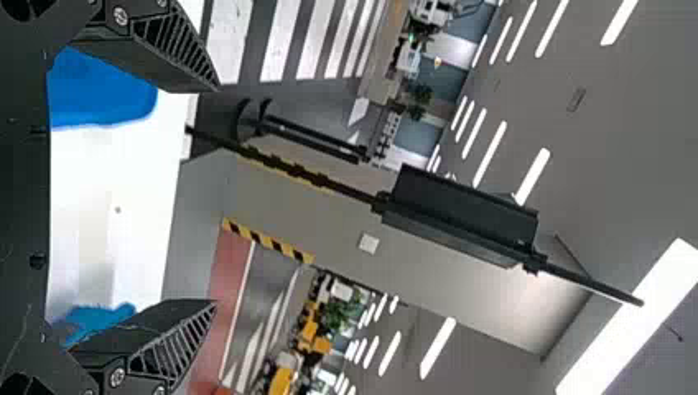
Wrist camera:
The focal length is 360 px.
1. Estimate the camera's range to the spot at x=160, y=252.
0.72m
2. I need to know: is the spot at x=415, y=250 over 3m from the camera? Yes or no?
no
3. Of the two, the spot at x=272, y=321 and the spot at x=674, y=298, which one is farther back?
the spot at x=272, y=321
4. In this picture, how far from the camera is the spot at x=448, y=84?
12.80m
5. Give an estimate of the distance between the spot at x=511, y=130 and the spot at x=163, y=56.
6.16m
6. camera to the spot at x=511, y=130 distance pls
5.63m
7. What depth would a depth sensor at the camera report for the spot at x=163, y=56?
0.16m
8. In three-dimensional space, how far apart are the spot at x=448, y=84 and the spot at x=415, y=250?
11.56m
